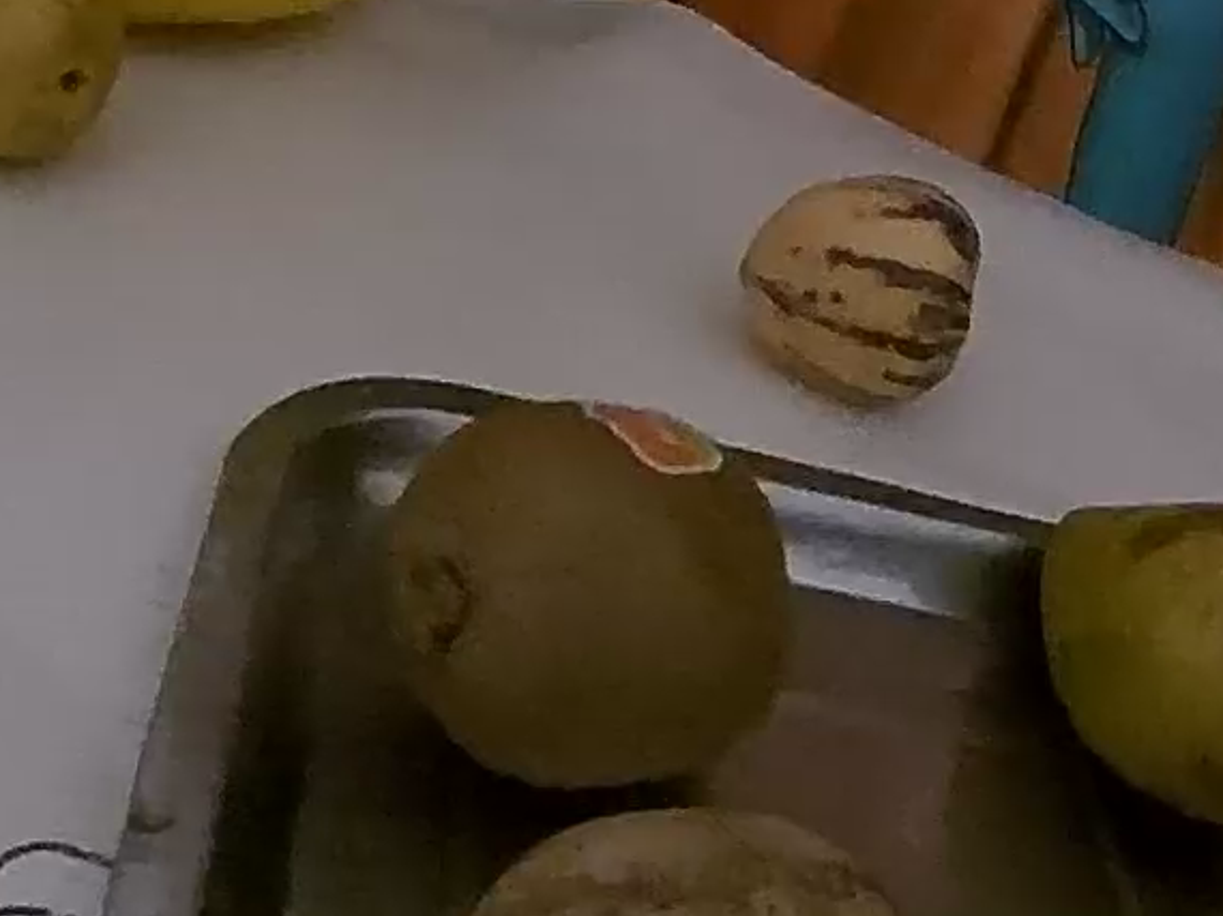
<question>Turn the image a quarter turn counterclockwise. Which of the small round fruit at (5,28) or the brown stickered fruit at (588,569) would then be further right?
(A) the small round fruit
(B) the brown stickered fruit</question>
<answer>(B) the brown stickered fruit</answer>
<question>Sweeping across the picture rightward, which of the small round fruit at (5,28) or the brown stickered fruit at (588,569) gets touched last?
(A) the brown stickered fruit
(B) the small round fruit</question>
<answer>(A) the brown stickered fruit</answer>
<question>Which side of the small round fruit at (5,28) is the inner side, facing the brown stickered fruit at (588,569), in the image, left or right?
(A) left
(B) right</question>
<answer>(B) right</answer>
